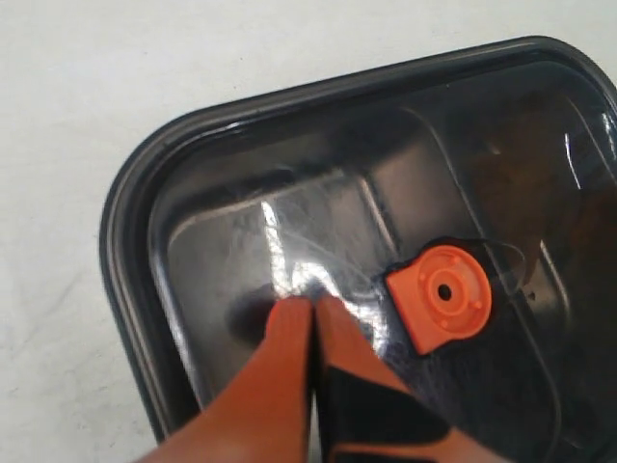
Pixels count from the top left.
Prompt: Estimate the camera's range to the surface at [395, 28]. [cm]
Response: 23.6 cm

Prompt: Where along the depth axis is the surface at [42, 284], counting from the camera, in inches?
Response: 6.0 in

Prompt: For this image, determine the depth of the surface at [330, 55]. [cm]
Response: 21.7 cm

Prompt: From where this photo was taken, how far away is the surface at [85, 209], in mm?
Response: 163 mm

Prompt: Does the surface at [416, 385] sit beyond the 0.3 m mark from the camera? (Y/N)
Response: N

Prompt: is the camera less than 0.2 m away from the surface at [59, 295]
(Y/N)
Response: Y

